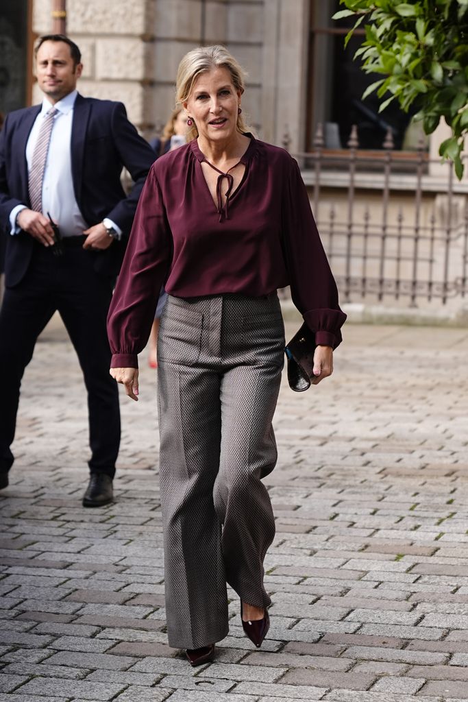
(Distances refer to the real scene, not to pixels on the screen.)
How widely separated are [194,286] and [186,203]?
0.83 ft

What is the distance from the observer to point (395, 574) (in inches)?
347

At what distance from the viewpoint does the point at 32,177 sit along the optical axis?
1056cm

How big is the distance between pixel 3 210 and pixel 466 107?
4641 millimetres

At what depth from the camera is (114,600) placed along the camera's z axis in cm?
834

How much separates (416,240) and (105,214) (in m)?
12.4

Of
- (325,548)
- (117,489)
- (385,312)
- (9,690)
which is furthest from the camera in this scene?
(385,312)

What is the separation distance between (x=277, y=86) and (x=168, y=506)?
60.9 ft

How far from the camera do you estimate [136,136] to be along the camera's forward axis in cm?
1070

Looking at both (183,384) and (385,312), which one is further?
(385,312)

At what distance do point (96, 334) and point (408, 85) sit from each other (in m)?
5.29

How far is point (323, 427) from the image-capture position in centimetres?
1379

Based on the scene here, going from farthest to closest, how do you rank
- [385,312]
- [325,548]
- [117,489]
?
1. [385,312]
2. [117,489]
3. [325,548]

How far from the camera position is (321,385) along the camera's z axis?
53.4 ft

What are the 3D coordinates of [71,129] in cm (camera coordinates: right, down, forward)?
(-73, -100, 1057)

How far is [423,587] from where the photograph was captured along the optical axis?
8.52 meters

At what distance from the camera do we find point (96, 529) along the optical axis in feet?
32.8

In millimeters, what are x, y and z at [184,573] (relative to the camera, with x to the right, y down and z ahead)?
(-152, 685, 7235)

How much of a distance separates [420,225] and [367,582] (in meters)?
15.8

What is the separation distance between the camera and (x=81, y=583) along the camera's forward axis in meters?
8.72

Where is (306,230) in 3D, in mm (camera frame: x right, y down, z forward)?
(224, -374, 7255)

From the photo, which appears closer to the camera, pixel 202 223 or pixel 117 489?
pixel 202 223

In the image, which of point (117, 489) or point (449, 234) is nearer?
point (117, 489)
